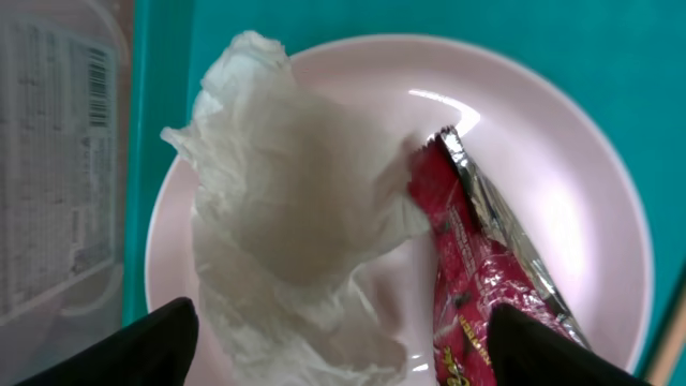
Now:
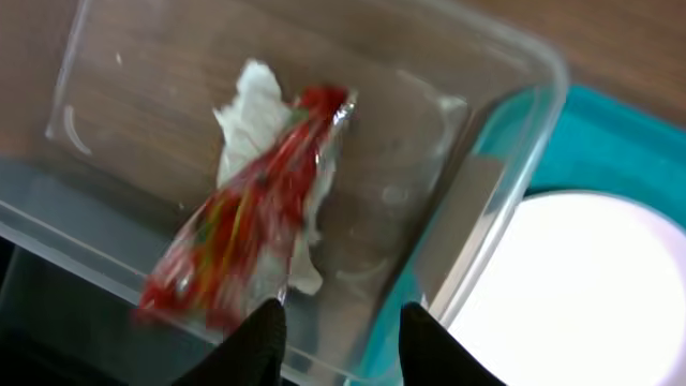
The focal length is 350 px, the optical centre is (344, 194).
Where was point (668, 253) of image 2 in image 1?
[515, 103]
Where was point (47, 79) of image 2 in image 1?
out of view
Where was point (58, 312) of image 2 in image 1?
out of view
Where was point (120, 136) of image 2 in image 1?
out of view
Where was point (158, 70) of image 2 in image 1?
out of view
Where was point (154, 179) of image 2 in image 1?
out of view
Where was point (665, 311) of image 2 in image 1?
[554, 204]
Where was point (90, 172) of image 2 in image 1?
out of view
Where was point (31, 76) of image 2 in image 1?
out of view
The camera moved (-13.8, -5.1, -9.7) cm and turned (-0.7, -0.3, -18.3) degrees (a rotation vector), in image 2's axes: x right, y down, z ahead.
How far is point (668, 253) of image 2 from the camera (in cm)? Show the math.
Match in image 1: (515, 103)
Lens distortion: small
Without the rotation = (515, 103) rotated by (0.7, 0.3, 18.3) degrees = (538, 157)
Disparity in x = 538 - 668 = -130 px
Pixels from centre = 538 - 344 = 194 px
Depth = (focal length * move right - pixels from centre * move ahead) / disparity = (350 * (-13.8) - 194 * (-9.7)) / (-130) = (-4830 - (-1881.8)) / (-130) = -2948.2 / (-130) = 22.7 cm
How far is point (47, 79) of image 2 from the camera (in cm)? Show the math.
Match in image 1: out of view, so can't triangulate
Depth: about 26.1 cm
